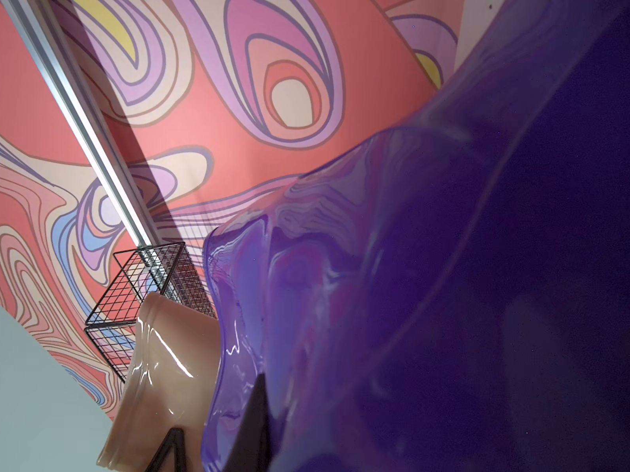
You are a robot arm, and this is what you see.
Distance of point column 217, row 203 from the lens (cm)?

42.4cm

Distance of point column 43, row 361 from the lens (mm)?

639mm

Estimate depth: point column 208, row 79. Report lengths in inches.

12.8in

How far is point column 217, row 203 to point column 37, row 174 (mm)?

297mm

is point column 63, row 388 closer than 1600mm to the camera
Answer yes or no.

yes

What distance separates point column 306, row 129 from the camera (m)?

0.370m

